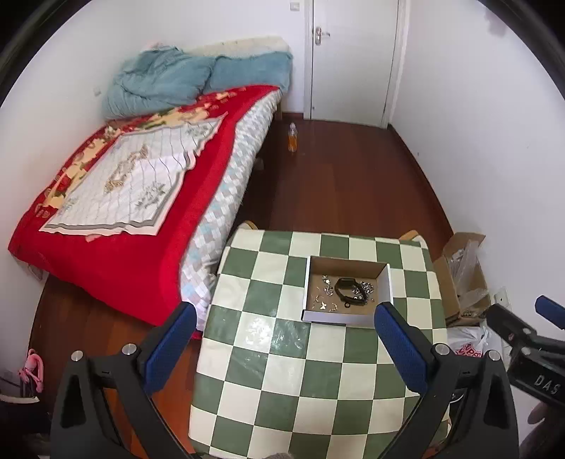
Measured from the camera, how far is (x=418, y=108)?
1306mm

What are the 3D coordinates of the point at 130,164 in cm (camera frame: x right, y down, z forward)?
(-72.7, -35.8, 79.1)

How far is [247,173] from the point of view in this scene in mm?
795

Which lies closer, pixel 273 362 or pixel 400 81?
pixel 273 362

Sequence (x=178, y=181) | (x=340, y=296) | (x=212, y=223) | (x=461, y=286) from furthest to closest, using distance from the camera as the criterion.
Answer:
(x=461, y=286) → (x=178, y=181) → (x=212, y=223) → (x=340, y=296)

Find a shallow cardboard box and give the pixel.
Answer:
(311, 282)

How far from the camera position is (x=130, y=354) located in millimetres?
61

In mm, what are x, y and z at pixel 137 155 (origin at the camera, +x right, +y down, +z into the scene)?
(-735, -423, 841)

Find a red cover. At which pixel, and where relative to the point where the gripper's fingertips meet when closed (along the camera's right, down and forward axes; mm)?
(159, 268), offset (-298, 33, 322)

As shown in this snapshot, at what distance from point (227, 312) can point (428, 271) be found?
1.716 ft

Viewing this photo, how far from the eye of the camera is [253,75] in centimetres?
143.6

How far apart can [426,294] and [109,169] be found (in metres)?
1.42

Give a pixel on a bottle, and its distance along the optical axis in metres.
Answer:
(292,138), 1.541 metres

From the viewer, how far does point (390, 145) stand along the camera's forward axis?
175.1cm

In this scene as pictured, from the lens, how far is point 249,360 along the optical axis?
1.257 ft

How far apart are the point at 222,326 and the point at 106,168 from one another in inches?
42.44

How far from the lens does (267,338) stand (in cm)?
41.2

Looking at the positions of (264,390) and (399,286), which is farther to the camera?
(399,286)

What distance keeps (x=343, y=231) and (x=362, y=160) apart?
0.79 meters

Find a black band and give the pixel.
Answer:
(348,288)

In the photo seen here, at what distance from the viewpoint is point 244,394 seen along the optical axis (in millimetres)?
339

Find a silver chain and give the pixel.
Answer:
[367,288]
